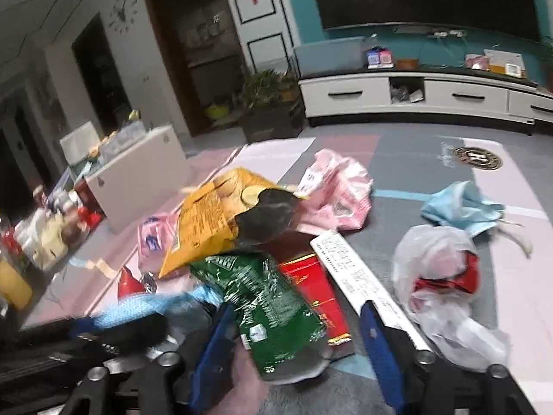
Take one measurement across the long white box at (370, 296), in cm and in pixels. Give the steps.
Physical size ≈ 2.5 cm
Edge pixels: (353, 310), (383, 286)
Size in the image = √((383 - 353)² + (310 - 286)²) = 38 px
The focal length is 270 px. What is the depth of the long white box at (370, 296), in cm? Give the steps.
Depth = focal length × physical size / size in the image = 270 × 2.5 / 38 = 17.8 cm
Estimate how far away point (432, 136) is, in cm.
39.9
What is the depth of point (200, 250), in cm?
20.4
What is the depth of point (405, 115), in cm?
151.9
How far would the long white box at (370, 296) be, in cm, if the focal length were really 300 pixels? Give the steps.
Depth = focal length × physical size / size in the image = 300 × 2.5 / 38 = 19.7 cm
